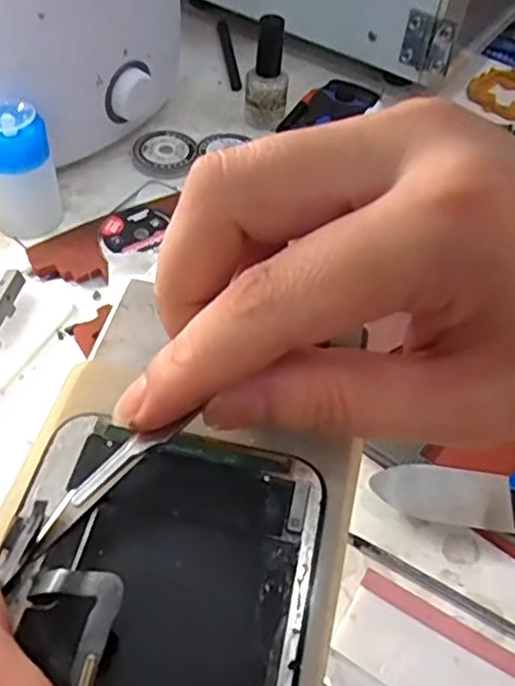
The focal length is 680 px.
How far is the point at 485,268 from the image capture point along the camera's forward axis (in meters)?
0.13

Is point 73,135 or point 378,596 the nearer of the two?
point 378,596

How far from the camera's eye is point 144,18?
0.44 m

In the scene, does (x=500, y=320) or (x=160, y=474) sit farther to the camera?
(x=160, y=474)

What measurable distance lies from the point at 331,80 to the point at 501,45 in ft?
0.54

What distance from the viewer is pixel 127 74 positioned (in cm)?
44.4

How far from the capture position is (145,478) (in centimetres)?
16.0

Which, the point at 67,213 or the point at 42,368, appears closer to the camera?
the point at 42,368

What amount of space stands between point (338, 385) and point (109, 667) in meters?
0.08

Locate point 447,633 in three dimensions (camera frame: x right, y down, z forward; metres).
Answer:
(0.082, 0.125, 0.292)

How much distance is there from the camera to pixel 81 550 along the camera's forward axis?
0.493 ft

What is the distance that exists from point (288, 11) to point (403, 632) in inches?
20.73

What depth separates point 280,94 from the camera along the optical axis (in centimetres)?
50.4

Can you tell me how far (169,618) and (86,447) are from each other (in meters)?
0.05

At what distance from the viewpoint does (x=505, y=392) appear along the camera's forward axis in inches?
5.86

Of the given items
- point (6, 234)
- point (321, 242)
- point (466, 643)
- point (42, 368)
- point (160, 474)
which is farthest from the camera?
point (6, 234)

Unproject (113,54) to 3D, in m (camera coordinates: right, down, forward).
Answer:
(-0.092, -0.183, 0.429)

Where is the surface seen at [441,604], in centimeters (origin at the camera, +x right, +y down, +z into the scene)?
(8.2, 11.6, 30.1)

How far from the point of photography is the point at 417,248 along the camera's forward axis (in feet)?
0.43

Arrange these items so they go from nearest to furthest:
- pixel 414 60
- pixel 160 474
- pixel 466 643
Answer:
pixel 160 474 < pixel 466 643 < pixel 414 60

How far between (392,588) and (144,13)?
374 millimetres

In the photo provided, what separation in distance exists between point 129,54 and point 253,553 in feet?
1.25

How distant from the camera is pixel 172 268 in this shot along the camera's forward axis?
0.509ft
